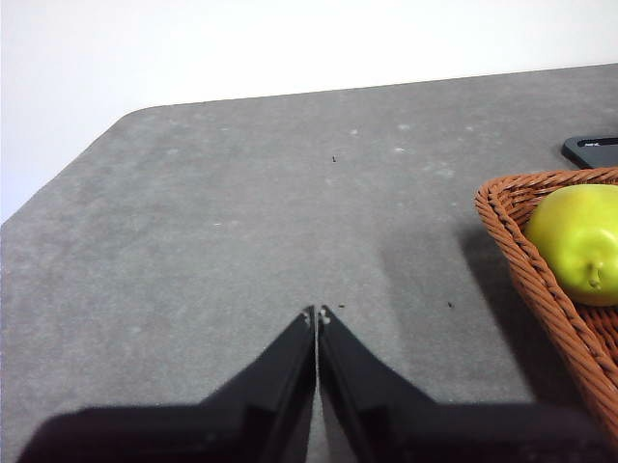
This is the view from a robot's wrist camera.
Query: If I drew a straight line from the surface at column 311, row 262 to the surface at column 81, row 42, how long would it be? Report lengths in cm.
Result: 58.7 cm
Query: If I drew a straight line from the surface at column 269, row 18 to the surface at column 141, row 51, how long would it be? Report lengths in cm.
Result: 21.0 cm
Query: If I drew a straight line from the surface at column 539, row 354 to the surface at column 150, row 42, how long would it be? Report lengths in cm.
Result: 68.9 cm
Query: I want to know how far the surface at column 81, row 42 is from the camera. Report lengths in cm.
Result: 68.5 cm
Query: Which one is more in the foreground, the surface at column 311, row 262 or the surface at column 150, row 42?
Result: the surface at column 311, row 262
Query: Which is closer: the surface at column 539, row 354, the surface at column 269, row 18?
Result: the surface at column 539, row 354
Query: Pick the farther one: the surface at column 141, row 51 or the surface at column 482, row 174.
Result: the surface at column 141, row 51
